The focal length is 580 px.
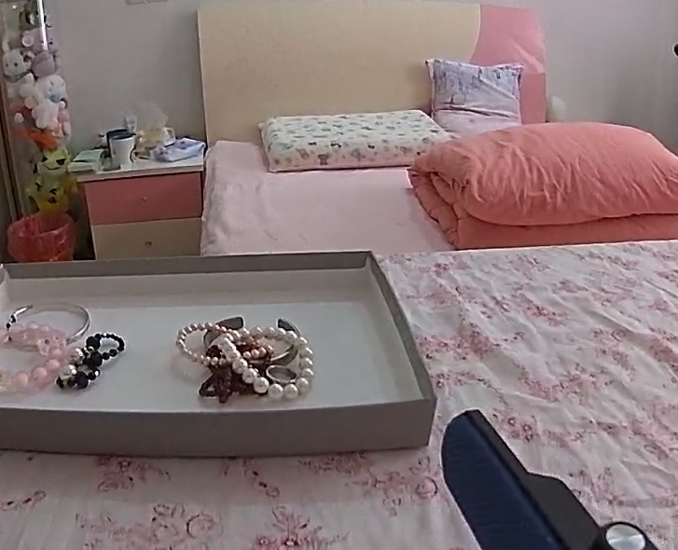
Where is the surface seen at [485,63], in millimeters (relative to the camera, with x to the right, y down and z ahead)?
(655, -871, 2282)

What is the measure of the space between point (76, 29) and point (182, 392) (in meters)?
2.18

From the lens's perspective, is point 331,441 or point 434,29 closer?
point 331,441

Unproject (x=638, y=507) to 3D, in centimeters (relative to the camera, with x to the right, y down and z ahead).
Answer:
(16.9, 12.2, 26.3)

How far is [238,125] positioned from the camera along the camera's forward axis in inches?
87.18

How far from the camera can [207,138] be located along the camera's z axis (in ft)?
7.45

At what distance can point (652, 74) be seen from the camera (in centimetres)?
255.8

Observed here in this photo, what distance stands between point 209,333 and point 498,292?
250 millimetres

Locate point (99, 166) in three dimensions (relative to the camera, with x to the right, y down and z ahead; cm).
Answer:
(-87.0, -40.3, 195.7)

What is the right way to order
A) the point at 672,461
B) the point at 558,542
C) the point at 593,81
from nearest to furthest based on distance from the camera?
the point at 558,542, the point at 672,461, the point at 593,81

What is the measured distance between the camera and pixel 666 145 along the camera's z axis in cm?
273.1

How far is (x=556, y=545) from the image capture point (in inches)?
2.94

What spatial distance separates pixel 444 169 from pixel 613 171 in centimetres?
43.4

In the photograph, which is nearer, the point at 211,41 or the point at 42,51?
the point at 42,51

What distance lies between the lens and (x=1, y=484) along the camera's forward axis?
0.853ft

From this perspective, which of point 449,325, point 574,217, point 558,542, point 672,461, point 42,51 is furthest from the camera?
point 42,51

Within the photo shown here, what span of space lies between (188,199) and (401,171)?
0.77 meters

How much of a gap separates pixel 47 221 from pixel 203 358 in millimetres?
1962

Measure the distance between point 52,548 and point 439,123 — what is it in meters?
2.13

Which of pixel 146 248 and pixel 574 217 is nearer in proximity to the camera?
pixel 574 217

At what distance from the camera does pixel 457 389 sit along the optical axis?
14.38 inches

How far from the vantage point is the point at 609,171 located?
125.4 centimetres

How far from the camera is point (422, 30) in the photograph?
2215mm
